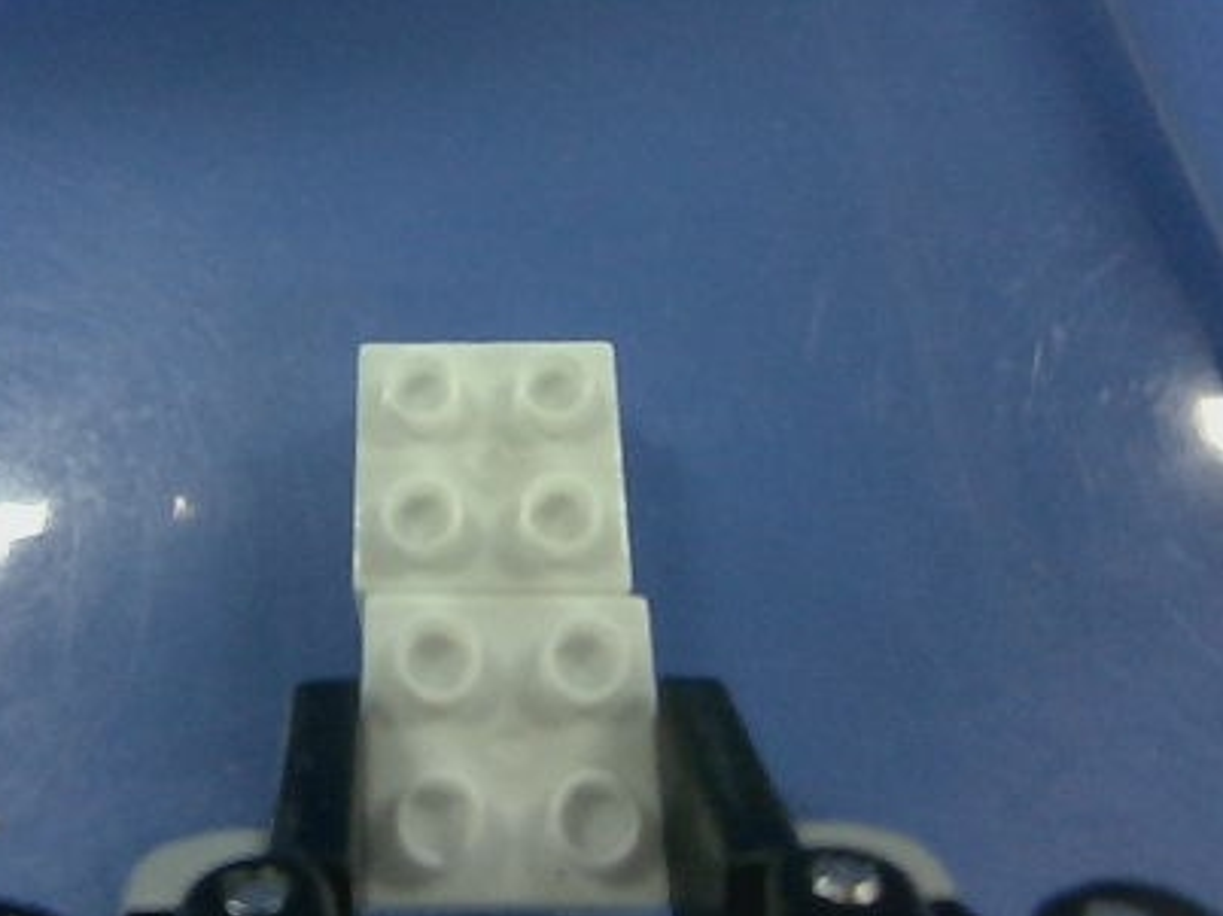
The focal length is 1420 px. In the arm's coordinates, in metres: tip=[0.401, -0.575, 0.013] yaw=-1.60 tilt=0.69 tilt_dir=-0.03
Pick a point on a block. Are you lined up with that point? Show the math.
Block: pixel (491, 442)
Where the gripper would land if lowered vertically: (508, 768)
Error right in the picture: about 0.000 m
Error up in the picture: about 0.036 m
Picture right, in the arm's axes = (cos(yaw), sin(yaw)) = (cos(-1.60), sin(-1.60)) = (-0.029, -1.000)
Picture up, in the arm's axes = (-sin(yaw), cos(yaw)) = (1.000, -0.029)
Move = error right * picture right + error up * picture up = 0.000 * (-0.029, -1.000) + 0.036 * (1.000, -0.029) = (0.036, -0.001) m
New position = tip + move = (0.401, -0.575) + (0.036, -0.001) = (0.437, -0.576) m
Distance to move = sqrt(0.036^2 + (-0.001)^2) = 0.036 m
Lined up (within 0.02 m)? 0.036 >= 0.02, so no
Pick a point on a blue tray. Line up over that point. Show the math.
Blue tray: pixel (835, 7)
Where the gripper would land if lowered vertically: (508, 768)
Error right in the picture: about 0.061 m
Error up in the picture: about 0.119 m
Picture right, in the arm's axes = (cos(yaw), sin(yaw)) = (cos(-1.60), sin(-1.60)) = (-0.029, -1.000)
Picture up, in the arm's axes = (-sin(yaw), cos(yaw)) = (1.000, -0.029)
Move = error right * picture right + error up * picture up = 0.061 * (-0.029, -1.000) + 0.119 * (1.000, -0.029) = (0.117, -0.064) m
New position = tip + move = (0.401, -0.575) + (0.117, -0.064) = (0.518, -0.639) m
Distance to move = sqrt(0.117^2 + (-0.064)^2) = 0.133 m
Lined up before the move (within 0.02 m)? 0.133 >= 0.02, so no
